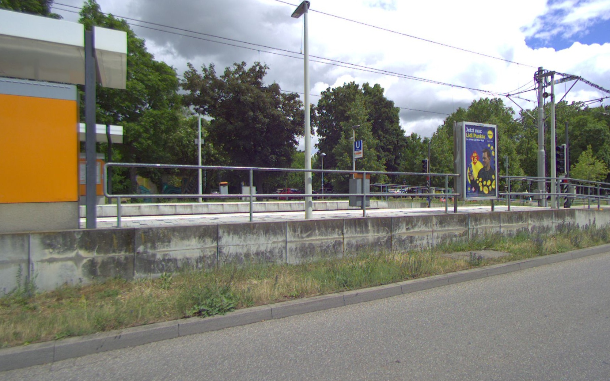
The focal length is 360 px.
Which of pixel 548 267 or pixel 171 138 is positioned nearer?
pixel 548 267

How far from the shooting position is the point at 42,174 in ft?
16.3

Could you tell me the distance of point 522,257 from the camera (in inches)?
268

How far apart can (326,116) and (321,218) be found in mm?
31734

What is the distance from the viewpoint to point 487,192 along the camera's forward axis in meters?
9.09

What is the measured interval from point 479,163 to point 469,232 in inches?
69.7

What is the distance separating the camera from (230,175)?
25737 mm

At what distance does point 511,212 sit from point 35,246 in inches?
398

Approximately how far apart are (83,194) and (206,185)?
30232mm

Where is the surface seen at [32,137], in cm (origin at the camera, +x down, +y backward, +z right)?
(-68, -495, -362)

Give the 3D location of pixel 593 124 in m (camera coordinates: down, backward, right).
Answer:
(-9.82, -53.44, 44.43)

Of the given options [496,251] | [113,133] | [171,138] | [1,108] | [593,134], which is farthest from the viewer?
[593,134]

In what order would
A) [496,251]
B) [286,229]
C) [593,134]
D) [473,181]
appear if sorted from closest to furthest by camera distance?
[286,229] → [496,251] → [473,181] → [593,134]

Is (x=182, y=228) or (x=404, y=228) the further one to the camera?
(x=404, y=228)

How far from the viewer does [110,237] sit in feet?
17.2

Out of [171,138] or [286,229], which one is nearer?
[286,229]

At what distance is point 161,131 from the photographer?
86.6ft

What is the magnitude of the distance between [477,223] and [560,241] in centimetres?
182

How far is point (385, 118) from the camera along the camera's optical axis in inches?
1546

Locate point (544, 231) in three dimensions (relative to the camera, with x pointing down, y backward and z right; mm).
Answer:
(1052, -9444, 6470)

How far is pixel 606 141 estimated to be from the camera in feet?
192

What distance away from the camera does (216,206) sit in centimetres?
1474

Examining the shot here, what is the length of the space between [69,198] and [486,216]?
8.71 m
